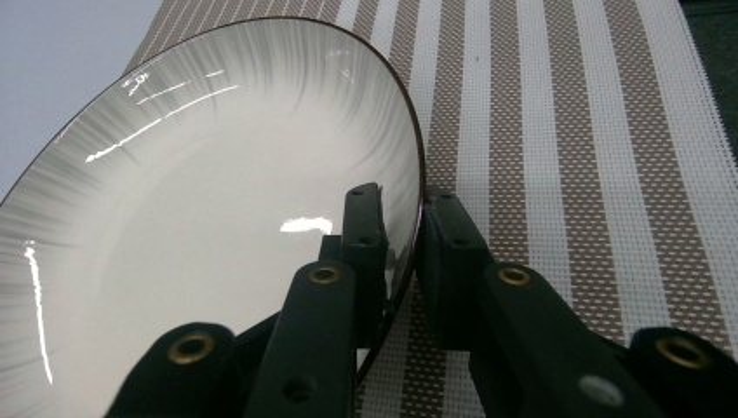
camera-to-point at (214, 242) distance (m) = 0.148
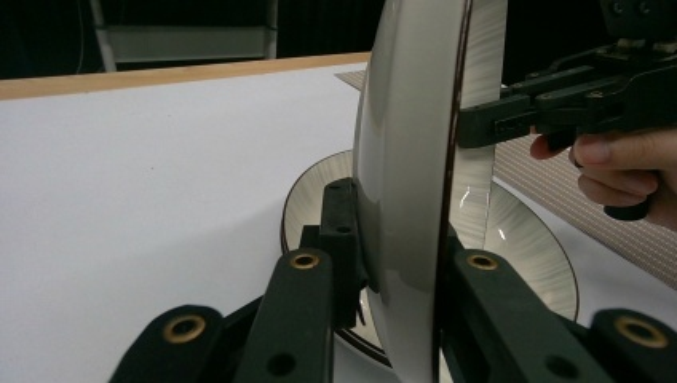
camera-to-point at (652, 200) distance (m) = 0.220
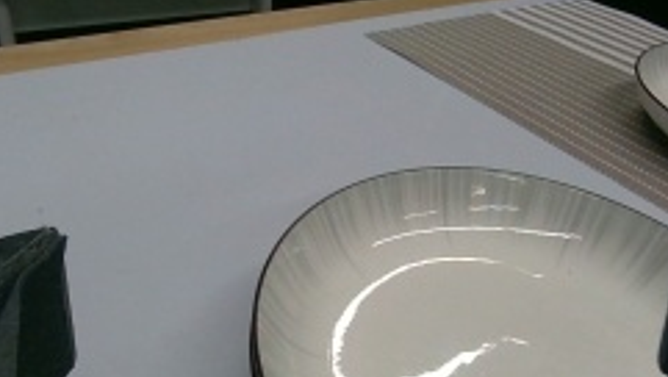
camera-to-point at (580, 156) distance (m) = 0.366
